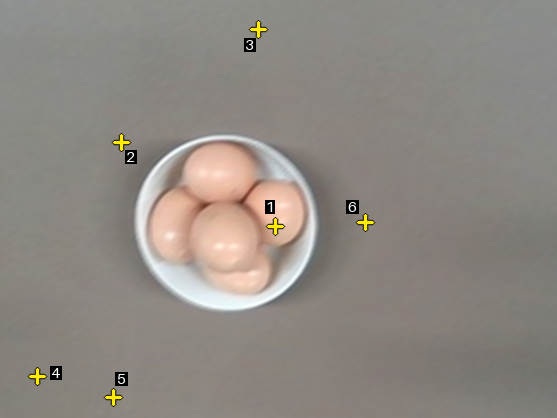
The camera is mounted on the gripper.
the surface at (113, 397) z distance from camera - 22.5 in
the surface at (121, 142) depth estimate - 20.6 in
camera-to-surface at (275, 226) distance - 19.1 in
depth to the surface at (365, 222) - 20.8 in
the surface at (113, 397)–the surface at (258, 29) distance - 11.8 in
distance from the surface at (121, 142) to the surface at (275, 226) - 5.1 in
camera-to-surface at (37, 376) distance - 22.4 in
